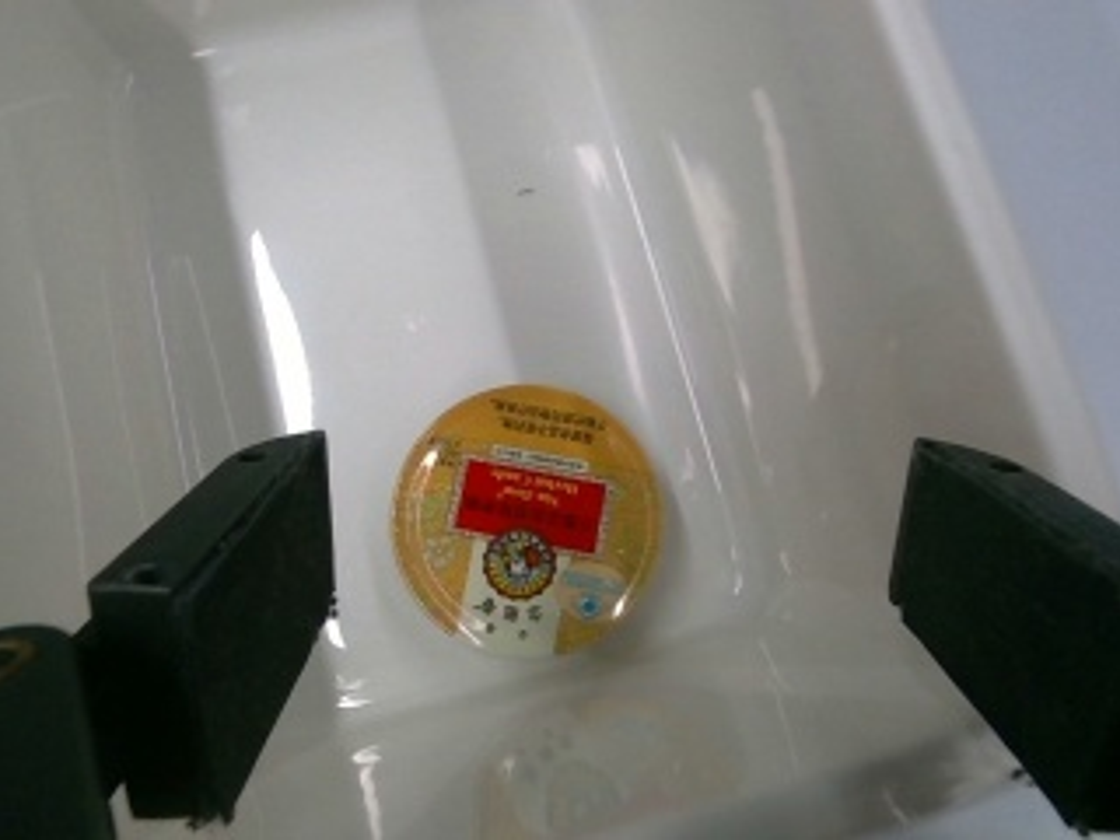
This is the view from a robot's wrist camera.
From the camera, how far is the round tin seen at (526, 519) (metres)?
0.208 metres.

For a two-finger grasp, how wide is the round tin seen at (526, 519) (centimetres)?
7.3 centimetres.

